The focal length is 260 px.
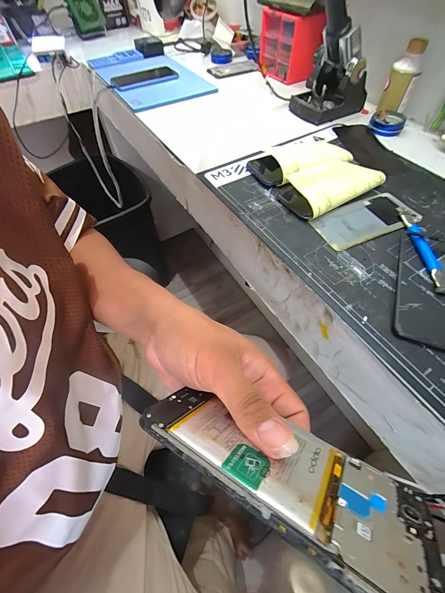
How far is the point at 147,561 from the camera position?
0.34m

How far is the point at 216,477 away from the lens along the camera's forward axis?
128 mm

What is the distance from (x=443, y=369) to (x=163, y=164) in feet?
1.86

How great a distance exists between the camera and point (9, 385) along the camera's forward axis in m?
0.17

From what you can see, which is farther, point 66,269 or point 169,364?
point 66,269

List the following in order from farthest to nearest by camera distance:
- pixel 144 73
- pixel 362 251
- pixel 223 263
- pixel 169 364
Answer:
pixel 223 263 → pixel 144 73 → pixel 362 251 → pixel 169 364

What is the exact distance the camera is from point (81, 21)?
79.4cm

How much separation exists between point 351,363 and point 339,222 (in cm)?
19.4

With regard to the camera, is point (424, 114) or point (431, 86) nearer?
point (431, 86)

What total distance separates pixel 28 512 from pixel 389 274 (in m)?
0.43

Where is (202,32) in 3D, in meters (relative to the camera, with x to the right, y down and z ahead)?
(-0.058, -0.751, 0.747)

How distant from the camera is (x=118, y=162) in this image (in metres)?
0.94

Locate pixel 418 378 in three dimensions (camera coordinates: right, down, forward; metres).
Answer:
(0.187, 0.078, 0.250)

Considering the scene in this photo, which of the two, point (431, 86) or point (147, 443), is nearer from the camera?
point (147, 443)

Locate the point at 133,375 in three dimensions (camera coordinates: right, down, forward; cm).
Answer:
(-14.4, 12.8, 42.3)

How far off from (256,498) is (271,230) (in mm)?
317

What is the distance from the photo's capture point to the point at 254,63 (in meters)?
0.70

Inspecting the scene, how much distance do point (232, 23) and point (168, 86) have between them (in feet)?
0.87

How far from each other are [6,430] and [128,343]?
0.28m

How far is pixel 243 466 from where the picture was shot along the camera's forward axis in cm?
13.4

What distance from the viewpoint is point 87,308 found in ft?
0.88

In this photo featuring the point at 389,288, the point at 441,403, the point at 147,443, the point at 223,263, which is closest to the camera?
the point at 441,403

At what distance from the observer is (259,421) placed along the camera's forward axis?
152mm
